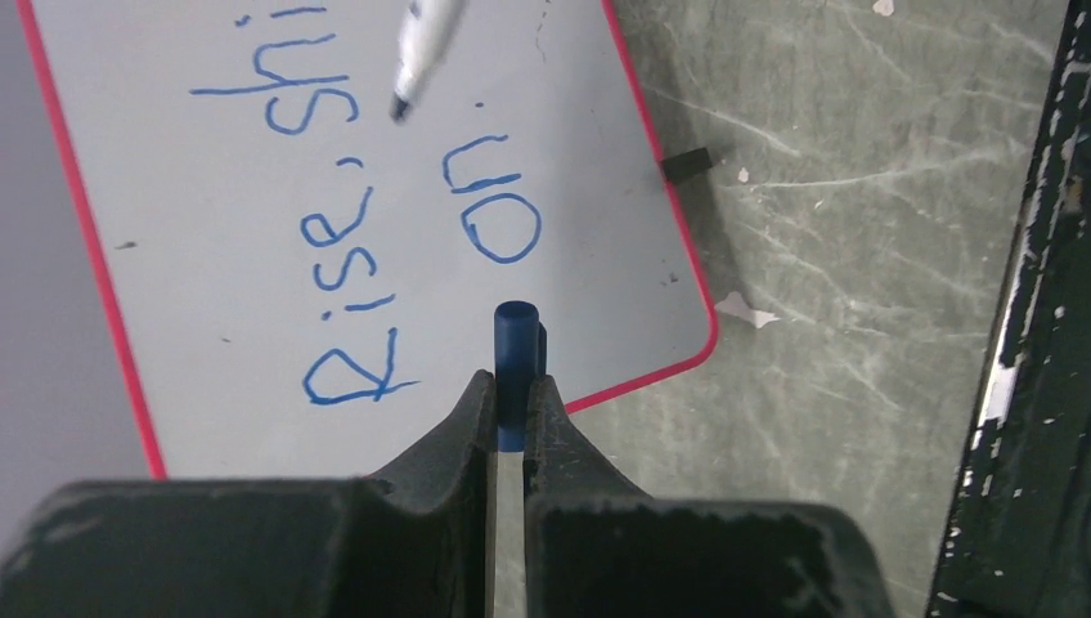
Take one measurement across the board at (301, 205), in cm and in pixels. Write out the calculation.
Actual size ≈ 29.6 cm
Edges: (92, 265), (643, 108)
Size in pixels = √((643 − 92)² + (265 − 108)²) = 573 px
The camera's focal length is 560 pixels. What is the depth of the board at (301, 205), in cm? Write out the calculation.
Depth = focal length × actual size ÷ size in pixels = 560 × 29.6 ÷ 573 = 28.9 cm
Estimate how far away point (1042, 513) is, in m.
0.274
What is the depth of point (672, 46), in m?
0.347
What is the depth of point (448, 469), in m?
0.082
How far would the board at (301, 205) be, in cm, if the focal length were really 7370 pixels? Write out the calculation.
Depth = focal length × actual size ÷ size in pixels = 7370 × 29.6 ÷ 573 = 380.7 cm
